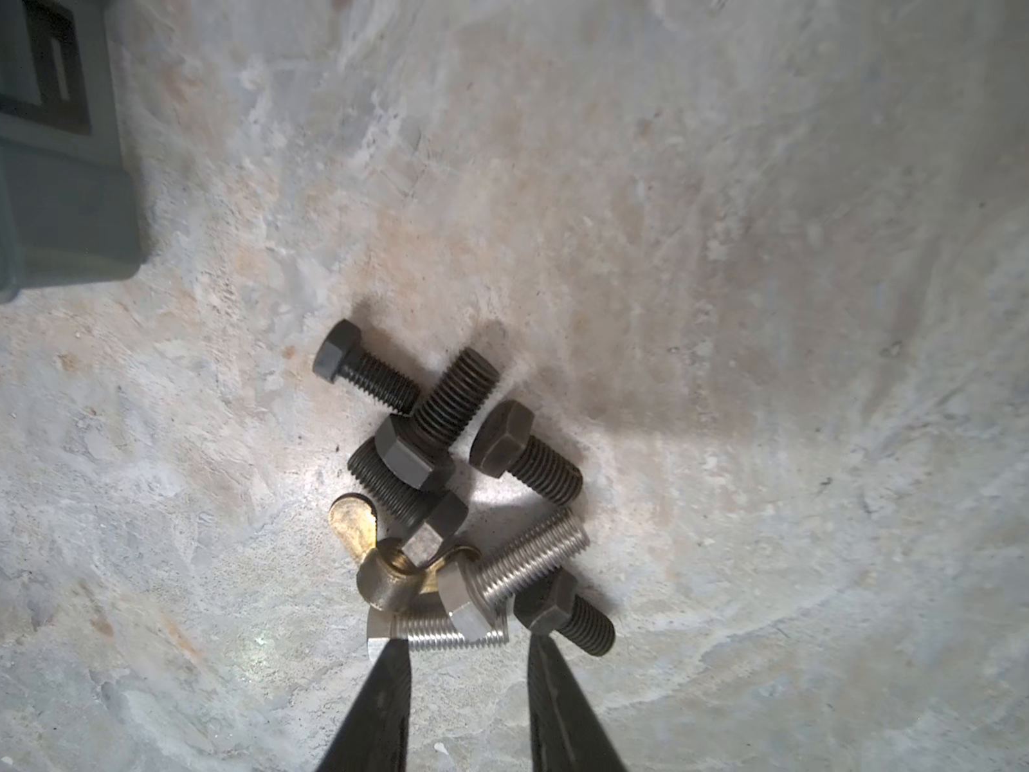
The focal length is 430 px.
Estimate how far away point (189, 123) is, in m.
0.13
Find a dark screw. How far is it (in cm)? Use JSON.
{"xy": [505, 448], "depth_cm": 12.5}
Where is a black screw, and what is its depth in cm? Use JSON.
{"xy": [552, 609], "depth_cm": 13.6}
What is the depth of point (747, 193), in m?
0.11
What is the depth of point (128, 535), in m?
0.19
